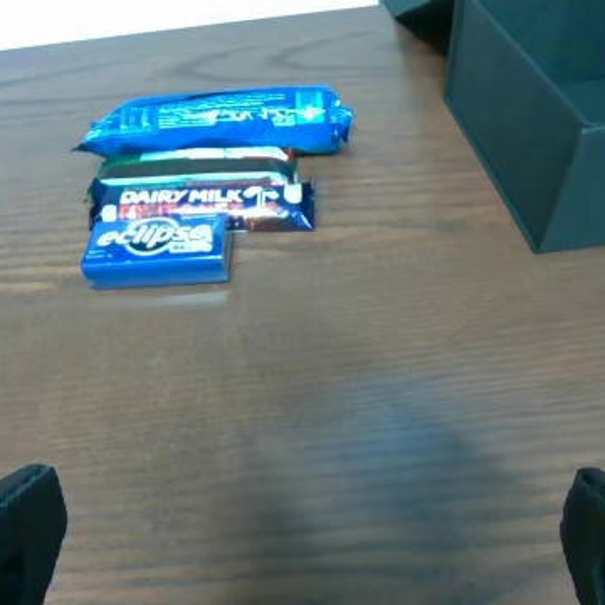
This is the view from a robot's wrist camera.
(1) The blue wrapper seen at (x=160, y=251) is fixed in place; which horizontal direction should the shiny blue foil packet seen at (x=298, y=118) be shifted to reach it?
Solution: left
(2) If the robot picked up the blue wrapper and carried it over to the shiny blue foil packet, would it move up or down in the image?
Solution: up
